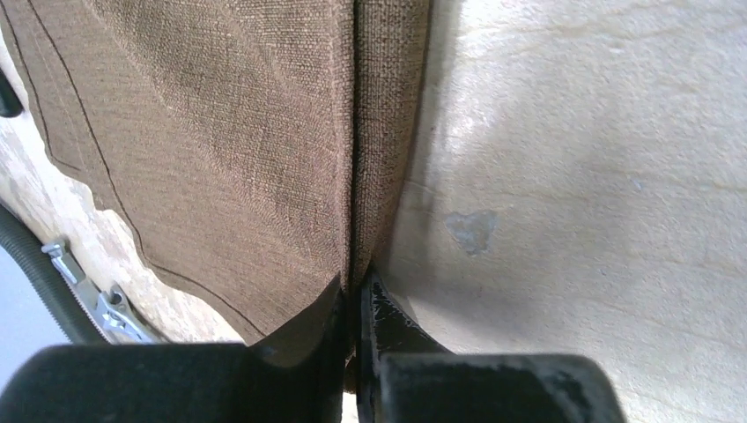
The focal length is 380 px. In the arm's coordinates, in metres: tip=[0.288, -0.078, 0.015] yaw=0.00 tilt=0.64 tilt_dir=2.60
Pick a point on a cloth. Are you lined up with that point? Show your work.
Cloth: at (224, 107)
Where the gripper would land if it went straight down: (366, 272)
Error right in the picture ~ -0.066 m
Error up in the picture ~ 0.057 m
Picture right, in the arm's axes = (cos(yaw), sin(yaw)) = (cos(0.00), sin(0.00)) = (1.000, 0.000)
Picture up, in the arm's axes = (-sin(yaw), cos(yaw)) = (0.000, 1.000)
Move = error right * picture right + error up * picture up = -0.066 * (1.000, 0.000) + 0.057 * (0.000, 1.000) = (-0.066, 0.057) m
Target = tip + move = (0.288, -0.078) + (-0.066, 0.057) = (0.222, -0.021) m
Distance to move = sqrt((-0.066)**2 + 0.057**2) = 0.087 m
Lined up (within 0.02 m)? 0.087 >= 0.02, so no
